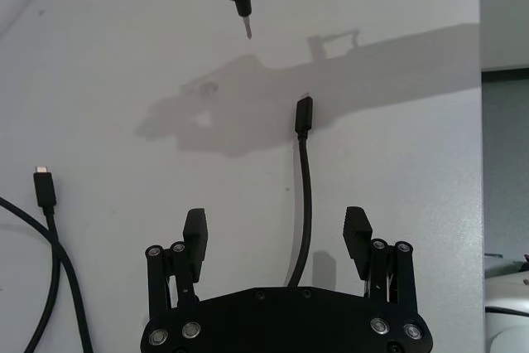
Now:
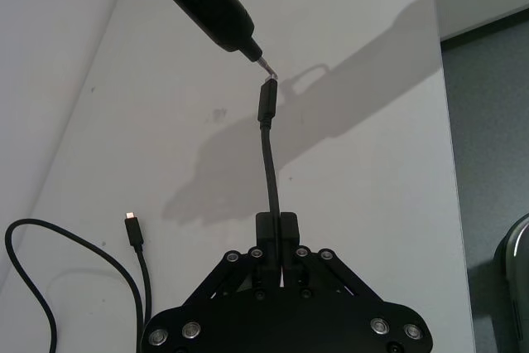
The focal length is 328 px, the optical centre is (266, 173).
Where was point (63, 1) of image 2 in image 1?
out of view
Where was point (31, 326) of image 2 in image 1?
out of view
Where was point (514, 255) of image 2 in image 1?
hidden
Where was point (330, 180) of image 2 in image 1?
[340, 198]
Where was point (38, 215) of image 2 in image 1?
out of view
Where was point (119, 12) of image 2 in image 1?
out of view
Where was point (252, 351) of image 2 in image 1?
on the gripper
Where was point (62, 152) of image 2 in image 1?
out of view
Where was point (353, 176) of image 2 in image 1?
[368, 200]
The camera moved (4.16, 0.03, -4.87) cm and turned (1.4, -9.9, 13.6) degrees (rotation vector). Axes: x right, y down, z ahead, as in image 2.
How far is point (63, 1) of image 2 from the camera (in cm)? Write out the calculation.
Same point in image 1: out of view, so can't triangulate
Depth by eye ~ 56.0 cm
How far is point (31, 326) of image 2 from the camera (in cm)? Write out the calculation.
Same point in image 1: out of view, so can't triangulate
Depth by eye ~ 33.1 cm
